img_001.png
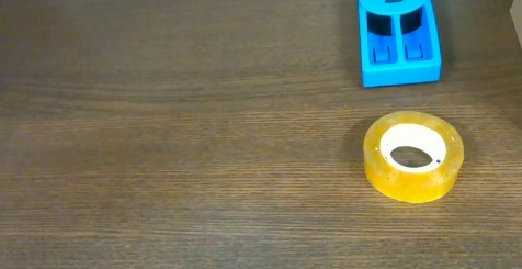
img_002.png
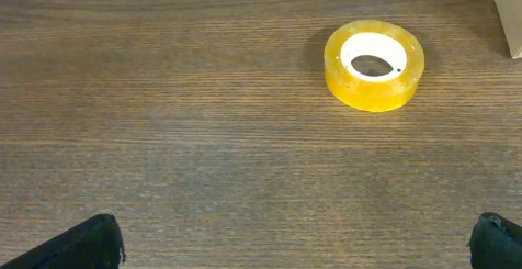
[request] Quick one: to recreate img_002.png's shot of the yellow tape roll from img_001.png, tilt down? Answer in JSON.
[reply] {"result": "yes"}
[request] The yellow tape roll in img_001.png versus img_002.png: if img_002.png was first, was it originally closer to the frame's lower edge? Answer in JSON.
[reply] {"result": "no"}
